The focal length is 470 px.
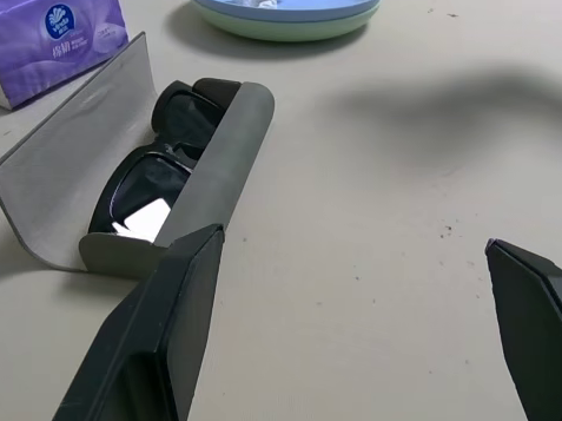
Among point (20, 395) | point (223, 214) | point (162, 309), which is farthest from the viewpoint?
point (223, 214)

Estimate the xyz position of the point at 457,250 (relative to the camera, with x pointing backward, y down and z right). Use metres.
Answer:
(-0.247, 0.022, 0.097)

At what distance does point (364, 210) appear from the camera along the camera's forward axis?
0.27 metres

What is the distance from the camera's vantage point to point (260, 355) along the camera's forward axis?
20.0 centimetres

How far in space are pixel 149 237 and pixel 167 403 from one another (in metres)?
0.16

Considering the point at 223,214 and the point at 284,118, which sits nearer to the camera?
the point at 223,214

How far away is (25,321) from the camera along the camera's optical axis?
21.2 centimetres

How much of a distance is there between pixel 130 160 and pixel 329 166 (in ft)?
0.40

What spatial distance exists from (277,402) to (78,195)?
16.5 cm

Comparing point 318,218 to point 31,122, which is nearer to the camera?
point 318,218

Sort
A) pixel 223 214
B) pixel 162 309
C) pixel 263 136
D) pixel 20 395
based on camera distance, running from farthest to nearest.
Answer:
1. pixel 263 136
2. pixel 223 214
3. pixel 20 395
4. pixel 162 309

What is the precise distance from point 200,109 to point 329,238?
122 mm

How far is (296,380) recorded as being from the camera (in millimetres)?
191

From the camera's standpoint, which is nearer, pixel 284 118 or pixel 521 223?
pixel 521 223

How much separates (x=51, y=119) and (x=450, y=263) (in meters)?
0.22

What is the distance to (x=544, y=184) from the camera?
11.50 inches

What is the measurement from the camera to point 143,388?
8.0 centimetres

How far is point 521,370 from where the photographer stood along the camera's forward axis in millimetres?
97

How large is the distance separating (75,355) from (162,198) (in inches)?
3.43

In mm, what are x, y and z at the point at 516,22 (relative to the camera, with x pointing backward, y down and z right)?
(-491, -205, 257)

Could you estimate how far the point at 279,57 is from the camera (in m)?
0.42

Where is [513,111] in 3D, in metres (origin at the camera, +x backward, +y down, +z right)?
(-0.358, -0.079, 0.185)

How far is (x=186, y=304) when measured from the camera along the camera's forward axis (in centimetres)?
9.2
